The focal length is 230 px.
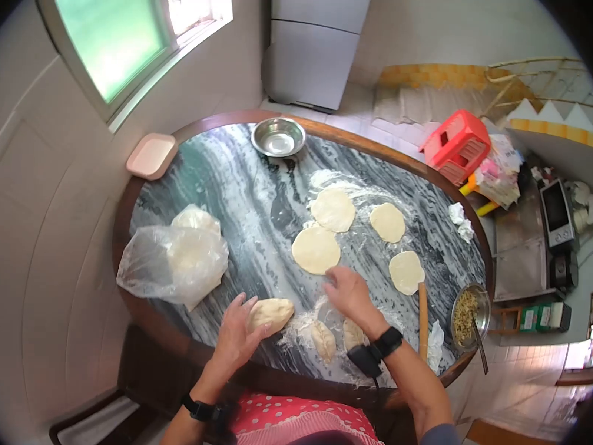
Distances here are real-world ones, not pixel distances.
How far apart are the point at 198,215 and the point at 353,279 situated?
384mm

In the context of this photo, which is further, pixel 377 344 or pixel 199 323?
pixel 199 323

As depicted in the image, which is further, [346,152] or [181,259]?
[346,152]

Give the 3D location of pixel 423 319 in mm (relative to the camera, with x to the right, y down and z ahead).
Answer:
(357, 261, 521)

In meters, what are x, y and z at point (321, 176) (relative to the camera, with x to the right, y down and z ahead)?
(0.074, -0.135, 0.656)

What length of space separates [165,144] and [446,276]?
0.985 metres

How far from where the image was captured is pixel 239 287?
52.2 cm

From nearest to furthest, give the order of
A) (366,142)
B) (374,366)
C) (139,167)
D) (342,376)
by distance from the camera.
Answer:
(374,366) < (342,376) < (139,167) < (366,142)

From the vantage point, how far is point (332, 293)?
0.416 m

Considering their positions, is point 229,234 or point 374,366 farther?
point 229,234

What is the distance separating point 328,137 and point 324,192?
210 mm

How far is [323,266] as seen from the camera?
565 millimetres

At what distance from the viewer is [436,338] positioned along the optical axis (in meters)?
0.513

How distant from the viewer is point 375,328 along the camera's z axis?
1.105ft

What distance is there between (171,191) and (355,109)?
187.0cm

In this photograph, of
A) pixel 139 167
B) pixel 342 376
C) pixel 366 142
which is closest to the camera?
pixel 342 376

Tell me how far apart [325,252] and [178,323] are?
0.422m

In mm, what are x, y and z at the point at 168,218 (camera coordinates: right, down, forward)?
(-356, -13, 565)

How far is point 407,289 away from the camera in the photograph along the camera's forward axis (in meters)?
0.567

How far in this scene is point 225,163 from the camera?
2.091ft

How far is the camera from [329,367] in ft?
1.577

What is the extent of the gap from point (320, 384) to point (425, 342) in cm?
31.6

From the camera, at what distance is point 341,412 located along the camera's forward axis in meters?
0.294
